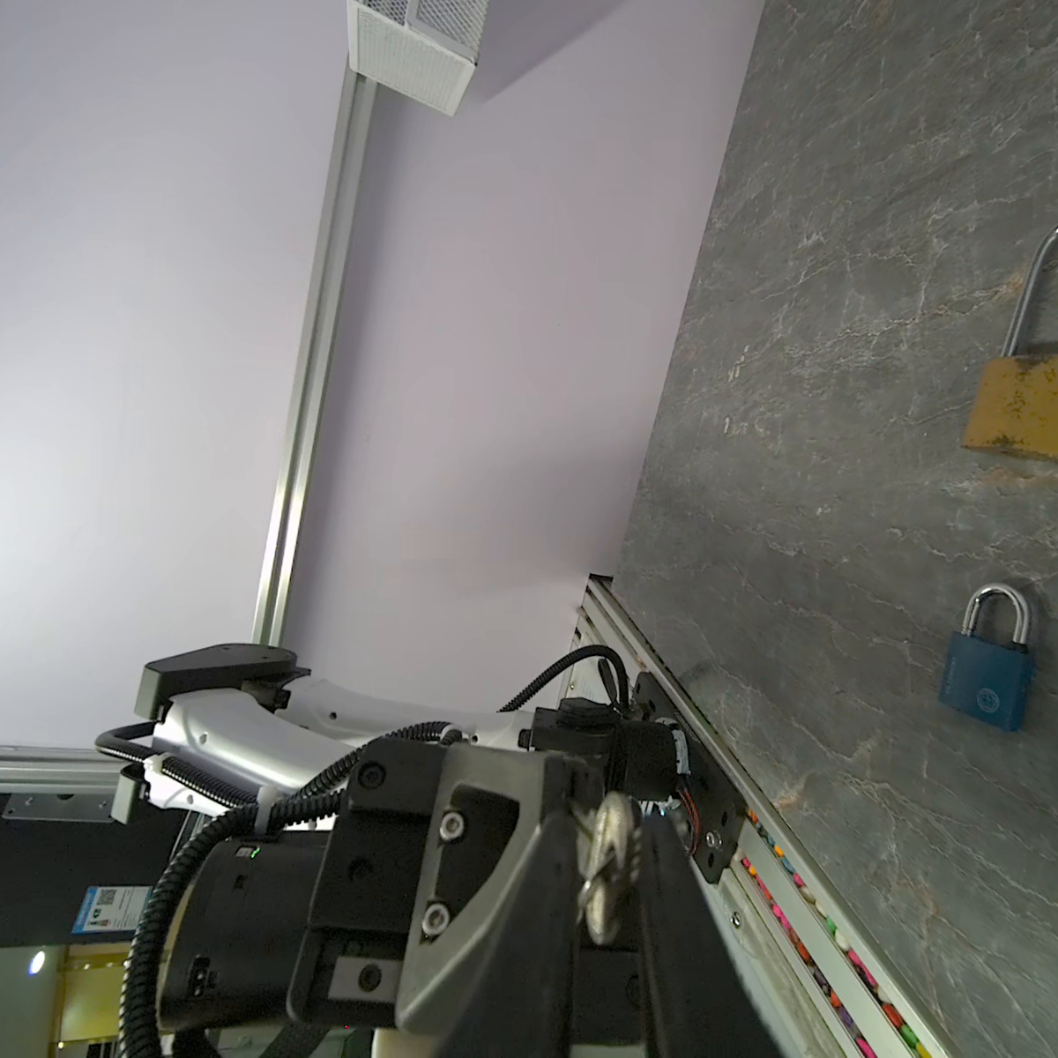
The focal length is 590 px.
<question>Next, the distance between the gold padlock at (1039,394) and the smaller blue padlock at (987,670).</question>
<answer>approx. 13 centimetres</answer>
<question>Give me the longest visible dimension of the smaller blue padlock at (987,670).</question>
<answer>approx. 6 centimetres</answer>
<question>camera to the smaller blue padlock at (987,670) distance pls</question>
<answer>approx. 28 centimetres</answer>
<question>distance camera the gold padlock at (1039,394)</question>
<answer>approx. 28 centimetres</answer>
